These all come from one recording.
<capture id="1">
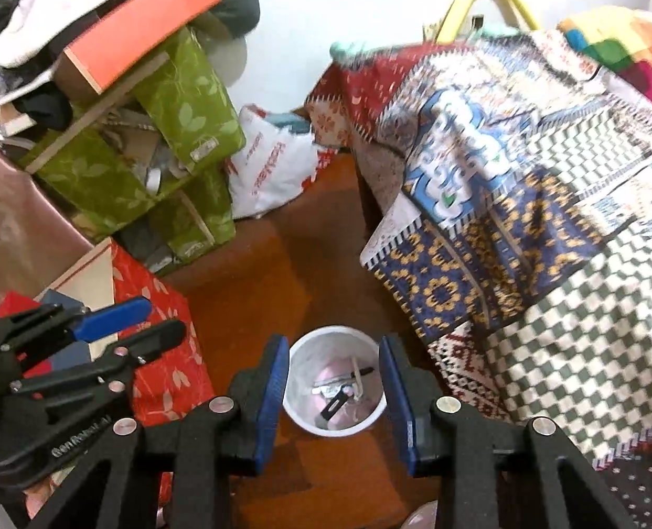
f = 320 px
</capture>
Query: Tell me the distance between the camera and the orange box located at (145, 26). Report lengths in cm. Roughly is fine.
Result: Roughly 31cm from the viewpoint.
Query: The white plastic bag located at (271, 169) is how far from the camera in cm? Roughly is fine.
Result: Maybe 86cm.
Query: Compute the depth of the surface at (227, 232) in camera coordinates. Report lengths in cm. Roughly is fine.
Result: Around 91cm.
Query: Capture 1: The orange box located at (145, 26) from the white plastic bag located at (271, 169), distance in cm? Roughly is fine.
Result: About 56cm.
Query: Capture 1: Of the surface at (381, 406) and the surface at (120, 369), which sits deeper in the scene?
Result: The surface at (381, 406) is the more distant one.
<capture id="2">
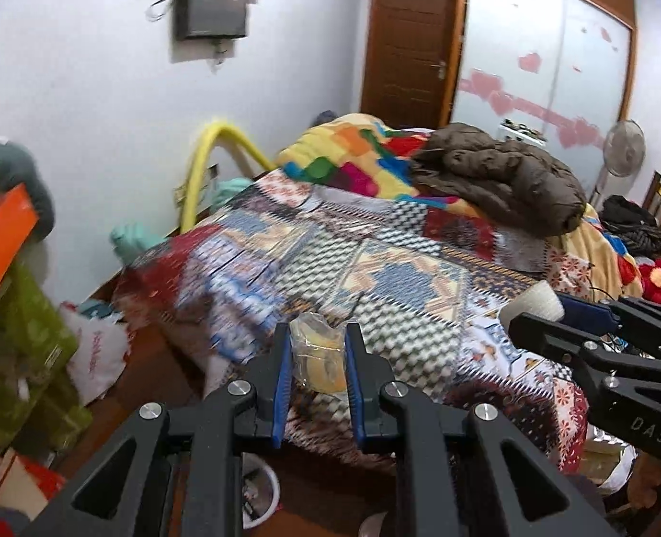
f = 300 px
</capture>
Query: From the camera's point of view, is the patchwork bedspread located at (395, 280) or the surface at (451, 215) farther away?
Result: The surface at (451, 215), by depth.
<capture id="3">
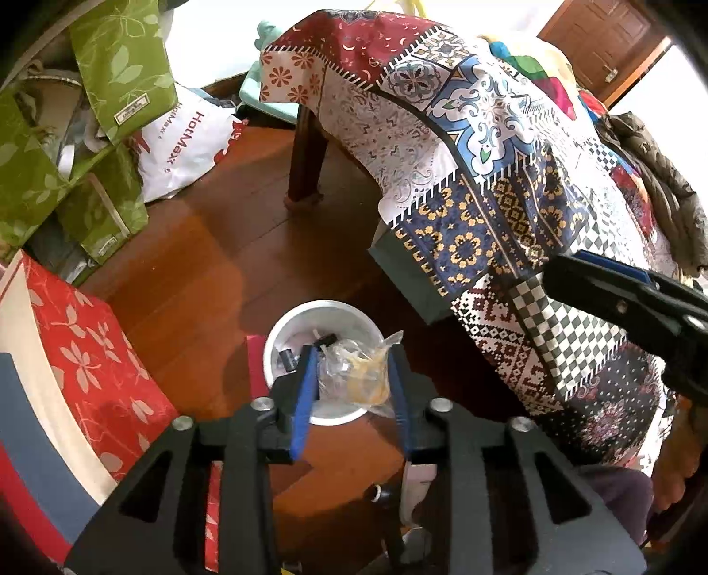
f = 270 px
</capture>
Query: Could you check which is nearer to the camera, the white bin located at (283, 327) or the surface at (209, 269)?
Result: The white bin located at (283, 327), it seems.
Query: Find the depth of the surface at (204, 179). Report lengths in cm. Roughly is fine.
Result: 62cm.
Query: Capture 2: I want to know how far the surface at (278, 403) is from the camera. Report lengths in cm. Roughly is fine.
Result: Its depth is about 8cm.
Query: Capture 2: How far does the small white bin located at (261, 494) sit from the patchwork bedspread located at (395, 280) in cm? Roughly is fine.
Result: 61cm
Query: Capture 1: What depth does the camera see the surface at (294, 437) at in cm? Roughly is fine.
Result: About 63cm from the camera.
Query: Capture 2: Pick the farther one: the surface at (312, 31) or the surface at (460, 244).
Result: It's the surface at (312, 31).
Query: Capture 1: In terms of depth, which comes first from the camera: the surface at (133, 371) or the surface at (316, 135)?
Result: The surface at (133, 371) is closest.
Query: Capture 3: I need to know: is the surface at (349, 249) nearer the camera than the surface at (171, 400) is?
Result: No.
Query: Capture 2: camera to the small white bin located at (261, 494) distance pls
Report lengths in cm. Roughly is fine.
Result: Close to 56cm.
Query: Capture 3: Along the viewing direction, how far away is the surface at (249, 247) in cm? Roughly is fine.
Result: It's roughly 60cm from the lens.
